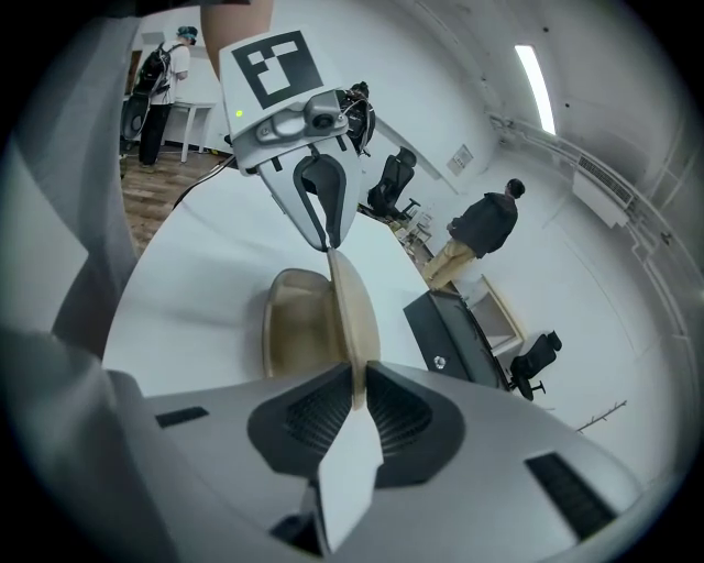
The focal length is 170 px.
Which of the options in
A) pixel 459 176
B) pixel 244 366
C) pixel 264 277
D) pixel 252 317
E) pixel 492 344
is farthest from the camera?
pixel 459 176

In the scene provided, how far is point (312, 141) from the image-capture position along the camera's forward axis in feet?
0.374

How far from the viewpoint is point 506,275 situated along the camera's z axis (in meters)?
2.315

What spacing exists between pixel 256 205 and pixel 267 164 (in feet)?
0.773

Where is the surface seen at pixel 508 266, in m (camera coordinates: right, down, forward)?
(2.649, -0.210, 2.302)

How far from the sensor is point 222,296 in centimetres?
16.3

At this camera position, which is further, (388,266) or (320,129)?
(388,266)

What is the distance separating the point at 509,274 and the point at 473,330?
310.4cm

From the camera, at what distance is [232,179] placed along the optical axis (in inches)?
12.05

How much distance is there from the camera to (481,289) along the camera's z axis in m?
2.662

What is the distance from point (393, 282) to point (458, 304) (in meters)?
0.157

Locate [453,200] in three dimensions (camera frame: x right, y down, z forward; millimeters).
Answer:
(2251, -1806, 3334)

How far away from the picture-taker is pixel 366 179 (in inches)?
105.28

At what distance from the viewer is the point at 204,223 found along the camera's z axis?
0.200 m

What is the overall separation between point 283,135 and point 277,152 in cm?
1.4

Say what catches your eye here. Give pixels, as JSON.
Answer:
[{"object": "person", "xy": [479, 230]}]

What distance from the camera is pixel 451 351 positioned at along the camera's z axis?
0.772 ft

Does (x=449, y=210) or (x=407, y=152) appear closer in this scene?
(x=407, y=152)
